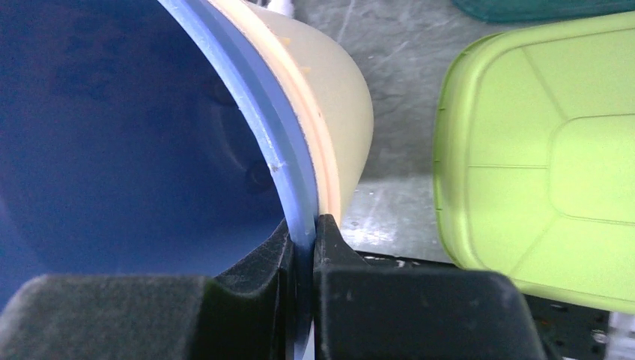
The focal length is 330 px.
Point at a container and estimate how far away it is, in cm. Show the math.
Position in the image: (535, 166)
Edge pixels: (533, 28), (533, 294)
Span in pixels = 294 − 28 = 266 px
True span ≈ 23.1 cm
Depth = focal length × true span ÷ span in pixels = 330 × 23.1 ÷ 266 = 28.7 cm
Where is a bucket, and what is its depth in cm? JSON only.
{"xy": [168, 150], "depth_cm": 26.2}
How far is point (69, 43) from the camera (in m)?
0.20
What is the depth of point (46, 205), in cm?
22.5
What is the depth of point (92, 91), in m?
0.22
